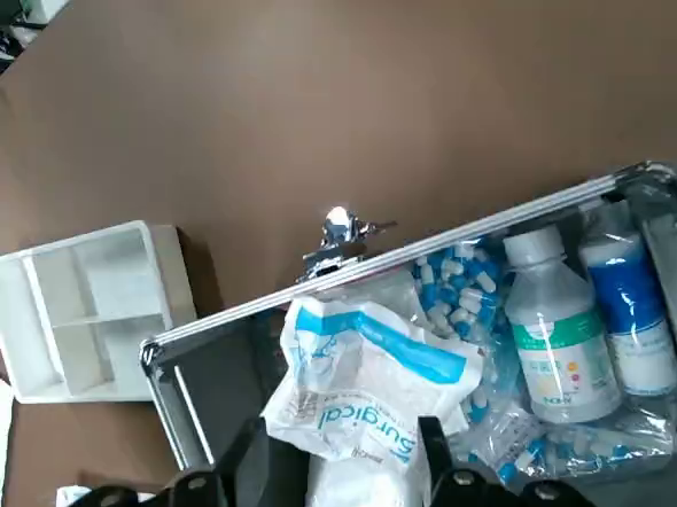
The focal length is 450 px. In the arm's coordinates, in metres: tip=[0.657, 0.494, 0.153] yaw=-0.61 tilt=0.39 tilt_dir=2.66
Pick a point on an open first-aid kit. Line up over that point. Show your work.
Open first-aid kit: at (643, 184)
Going straight down, the gripper lands at: (393, 378)
Offset right in the picture: about 0.088 m
Offset up in the picture: about 0.085 m
Picture right, in the arm's axes = (cos(yaw), sin(yaw)) = (cos(-0.61), sin(-0.61)) = (0.820, -0.573)
Picture up, in the arm's axes = (-sin(yaw), cos(yaw)) = (0.573, 0.820)
Move = offset right * picture right + offset up * picture up = 0.088 * (0.820, -0.573) + 0.085 * (0.573, 0.820) = (0.121, 0.019) m
Target = tip + move = (0.657, 0.494) + (0.121, 0.019) = (0.778, 0.513) m
Distance to move = sqrt(0.121^2 + 0.019^2) = 0.122 m
Already lined up (within 0.02 m)? 0.122 >= 0.02, so no
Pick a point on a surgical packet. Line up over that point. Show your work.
Surgical packet: at (363, 390)
Going straight down, the gripper lands at: (393, 378)
Offset right in the picture: about -0.016 m
Offset up in the picture: about -0.009 m
Picture right, in the arm's axes = (cos(yaw), sin(yaw)) = (cos(-0.61), sin(-0.61)) = (0.820, -0.573)
Picture up, in the arm's axes = (-sin(yaw), cos(yaw)) = (0.573, 0.820)
Move = offset right * picture right + offset up * picture up = -0.016 * (0.820, -0.573) + (-0.009) * (0.573, 0.820) = (-0.018, 0.002) m
Target = tip + move = (0.657, 0.494) + (-0.018, 0.002) = (0.639, 0.496) m
Distance to move = sqrt((-0.018)^2 + 0.002^2) = 0.018 m
Already lined up (within 0.02 m)? 0.018 < 0.02, so yes
